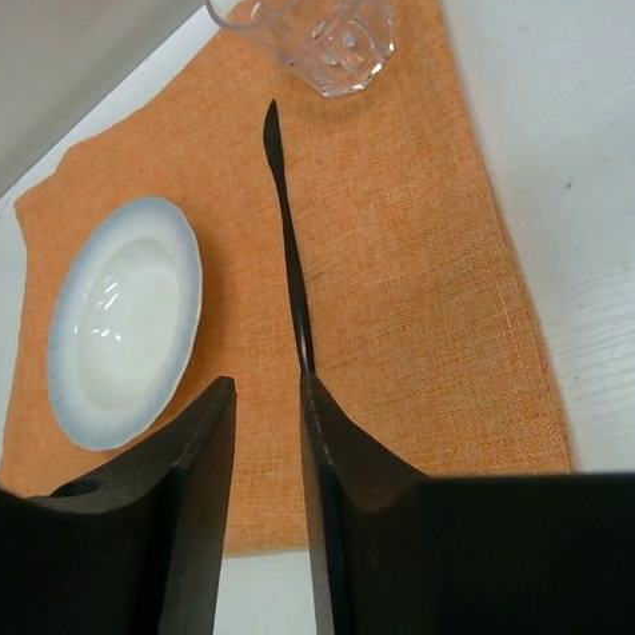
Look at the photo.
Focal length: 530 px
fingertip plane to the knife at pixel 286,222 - 172 millimeters
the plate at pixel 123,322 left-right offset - left by 116 millimeters
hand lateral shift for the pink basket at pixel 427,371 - no pink basket in view
